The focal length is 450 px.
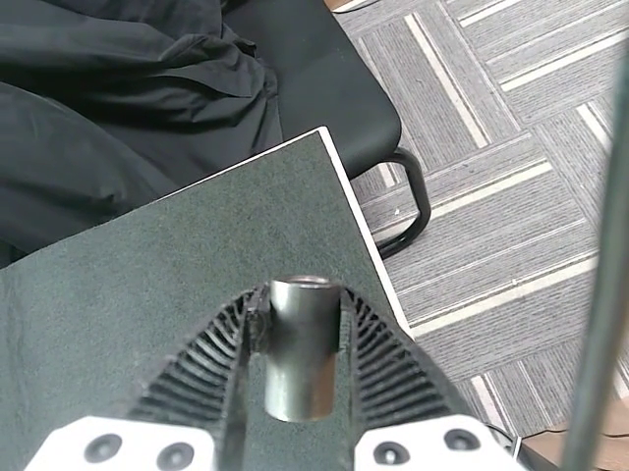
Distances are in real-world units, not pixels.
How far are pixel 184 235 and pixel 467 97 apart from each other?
2.875 feet

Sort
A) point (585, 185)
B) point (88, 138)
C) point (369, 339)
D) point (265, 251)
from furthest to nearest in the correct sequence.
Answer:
point (585, 185)
point (88, 138)
point (265, 251)
point (369, 339)

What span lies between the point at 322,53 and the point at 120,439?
779 millimetres

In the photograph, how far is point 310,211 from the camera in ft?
1.05

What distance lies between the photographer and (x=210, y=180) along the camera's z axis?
33.8cm

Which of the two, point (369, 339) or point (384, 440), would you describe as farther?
point (369, 339)

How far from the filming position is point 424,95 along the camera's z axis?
3.448ft

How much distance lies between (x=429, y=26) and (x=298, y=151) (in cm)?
93.4

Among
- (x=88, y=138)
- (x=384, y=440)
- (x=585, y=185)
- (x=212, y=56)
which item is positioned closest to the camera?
(x=384, y=440)

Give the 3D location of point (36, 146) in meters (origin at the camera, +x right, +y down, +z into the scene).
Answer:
(-0.309, -0.093, 0.508)

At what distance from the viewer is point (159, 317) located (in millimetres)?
327

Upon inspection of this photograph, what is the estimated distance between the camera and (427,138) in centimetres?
101.8

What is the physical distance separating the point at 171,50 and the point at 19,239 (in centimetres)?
35.5

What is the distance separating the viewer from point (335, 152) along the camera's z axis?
13.09 inches

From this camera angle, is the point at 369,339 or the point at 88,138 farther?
the point at 88,138

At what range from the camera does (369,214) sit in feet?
3.29

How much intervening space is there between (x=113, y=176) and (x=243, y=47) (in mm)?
386

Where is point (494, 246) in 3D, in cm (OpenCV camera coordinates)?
(37.6, 3.6, 90.9)

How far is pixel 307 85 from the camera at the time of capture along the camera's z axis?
761mm

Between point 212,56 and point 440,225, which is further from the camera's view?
point 440,225

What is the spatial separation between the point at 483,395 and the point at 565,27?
0.82m

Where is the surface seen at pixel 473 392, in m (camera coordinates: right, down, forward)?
(0.308, 0.307, 0.843)

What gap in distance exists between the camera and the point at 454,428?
7.8cm
